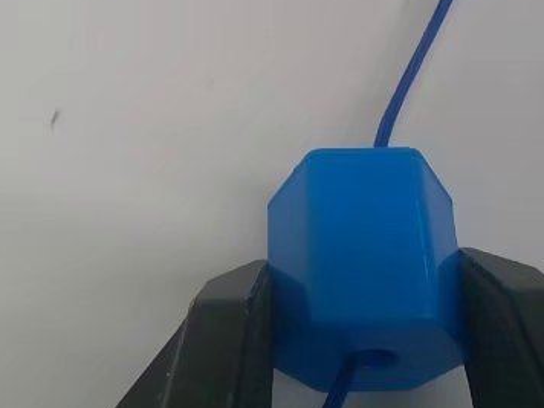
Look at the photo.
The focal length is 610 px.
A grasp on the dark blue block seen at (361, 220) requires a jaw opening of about twenty-eight millimetres.
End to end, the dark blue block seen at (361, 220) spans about thirty-nine millimetres.
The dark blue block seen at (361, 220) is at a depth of ninety millimetres.
